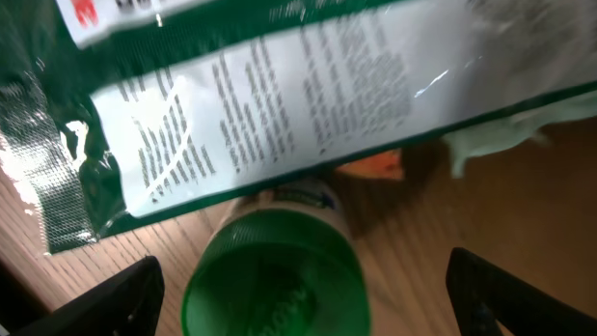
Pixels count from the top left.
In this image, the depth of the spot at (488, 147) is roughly 160 millimeters.
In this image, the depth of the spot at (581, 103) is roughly 147 millimeters.
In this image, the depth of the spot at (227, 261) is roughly 93 millimeters.
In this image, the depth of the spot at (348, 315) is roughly 96 millimeters.
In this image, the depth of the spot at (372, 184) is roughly 179 millimeters.
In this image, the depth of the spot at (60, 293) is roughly 202 millimeters.
